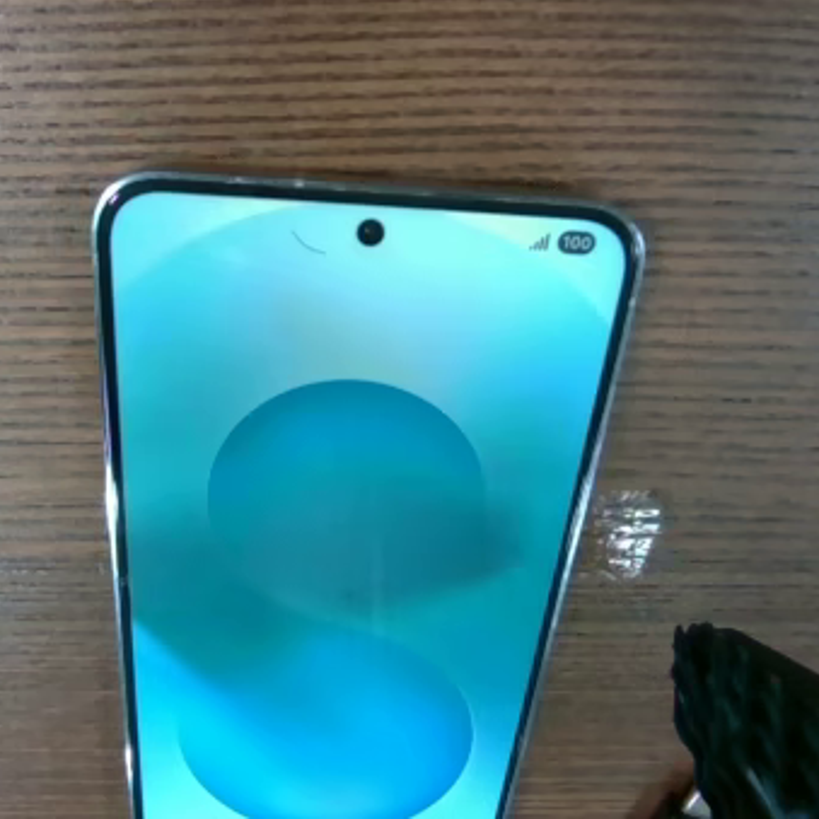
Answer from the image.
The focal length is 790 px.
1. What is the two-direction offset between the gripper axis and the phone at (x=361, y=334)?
Right 0.5 centimetres, up 3.1 centimetres.
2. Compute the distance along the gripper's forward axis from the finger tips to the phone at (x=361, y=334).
2.9 centimetres.
